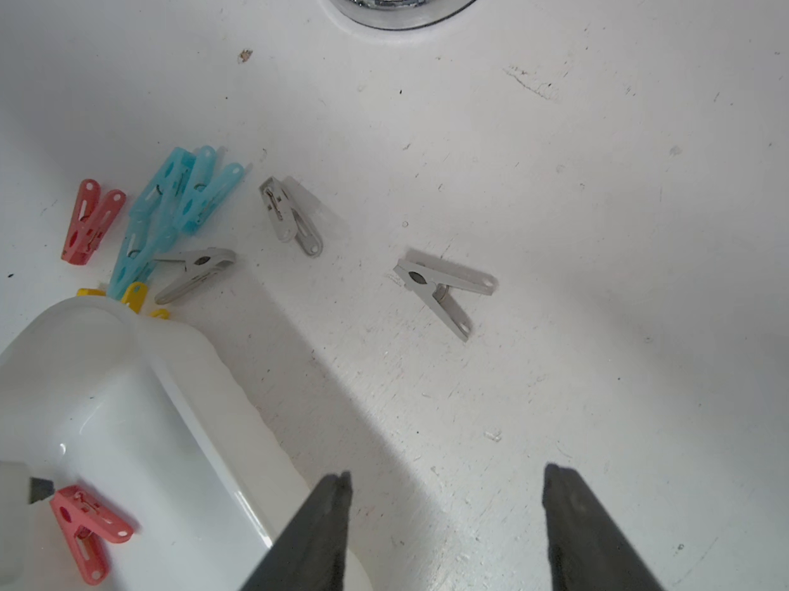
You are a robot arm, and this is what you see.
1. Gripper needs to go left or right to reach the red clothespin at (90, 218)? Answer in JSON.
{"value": "left"}
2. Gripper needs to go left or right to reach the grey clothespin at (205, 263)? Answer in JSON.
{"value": "left"}
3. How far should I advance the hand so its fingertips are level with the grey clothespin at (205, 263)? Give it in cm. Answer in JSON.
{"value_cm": 17.0}
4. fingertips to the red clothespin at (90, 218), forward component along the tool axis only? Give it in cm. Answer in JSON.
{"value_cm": 20.2}
